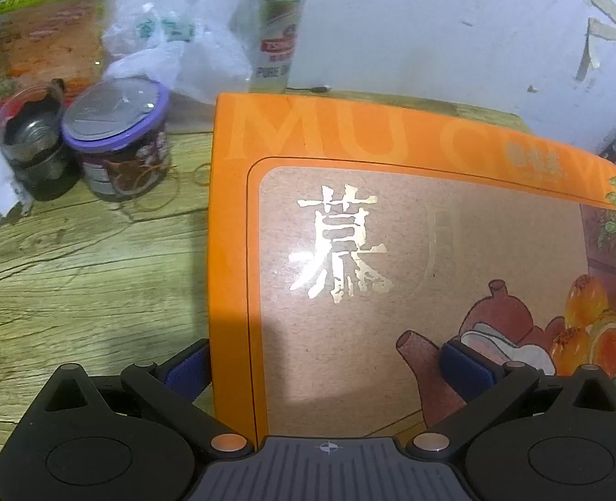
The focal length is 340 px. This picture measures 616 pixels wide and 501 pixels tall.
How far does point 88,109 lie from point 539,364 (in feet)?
1.25

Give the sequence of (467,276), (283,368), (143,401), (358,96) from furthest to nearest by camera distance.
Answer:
(358,96)
(467,276)
(283,368)
(143,401)

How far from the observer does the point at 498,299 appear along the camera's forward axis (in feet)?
0.51

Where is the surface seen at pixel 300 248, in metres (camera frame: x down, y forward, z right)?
(-0.001, 0.143, -0.003)

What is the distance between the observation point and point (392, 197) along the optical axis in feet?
0.52

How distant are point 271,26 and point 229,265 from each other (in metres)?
0.26

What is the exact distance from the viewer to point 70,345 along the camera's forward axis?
0.702 ft

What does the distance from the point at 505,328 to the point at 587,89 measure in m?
0.69

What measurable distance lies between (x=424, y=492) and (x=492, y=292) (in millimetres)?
137

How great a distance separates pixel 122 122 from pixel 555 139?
86.3 cm

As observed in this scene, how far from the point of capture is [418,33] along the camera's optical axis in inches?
14.60

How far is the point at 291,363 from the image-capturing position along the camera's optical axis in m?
0.13

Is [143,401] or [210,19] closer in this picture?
[143,401]

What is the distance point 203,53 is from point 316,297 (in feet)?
0.79

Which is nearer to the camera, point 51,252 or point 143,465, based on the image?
point 143,465

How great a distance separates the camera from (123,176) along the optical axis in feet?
0.87

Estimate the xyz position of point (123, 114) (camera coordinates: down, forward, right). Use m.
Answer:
(-0.113, 0.239, -0.154)

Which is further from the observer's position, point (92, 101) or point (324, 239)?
point (92, 101)

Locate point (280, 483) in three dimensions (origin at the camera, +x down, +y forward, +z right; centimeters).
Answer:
(3.9, 4.8, -0.5)

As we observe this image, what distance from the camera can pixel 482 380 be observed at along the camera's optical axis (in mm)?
97

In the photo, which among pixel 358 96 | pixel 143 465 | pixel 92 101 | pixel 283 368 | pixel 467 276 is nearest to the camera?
pixel 143 465

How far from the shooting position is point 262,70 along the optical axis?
12.51 inches

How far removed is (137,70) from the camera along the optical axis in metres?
0.26
